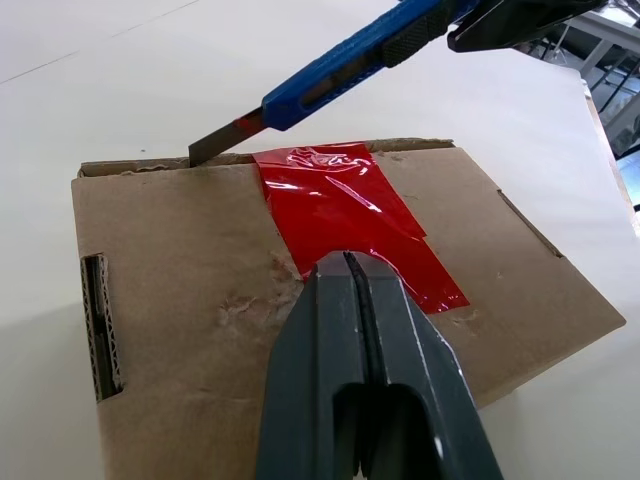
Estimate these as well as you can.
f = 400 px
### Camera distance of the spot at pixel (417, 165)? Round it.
Around 17 centimeters.

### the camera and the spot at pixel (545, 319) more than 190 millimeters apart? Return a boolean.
False

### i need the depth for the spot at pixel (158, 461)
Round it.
It's roughly 7 centimeters from the lens.

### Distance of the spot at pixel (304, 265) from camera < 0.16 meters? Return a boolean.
True

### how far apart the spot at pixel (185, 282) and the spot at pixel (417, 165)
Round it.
Approximately 11 centimeters.

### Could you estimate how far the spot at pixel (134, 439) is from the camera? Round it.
About 8 centimeters from the camera.

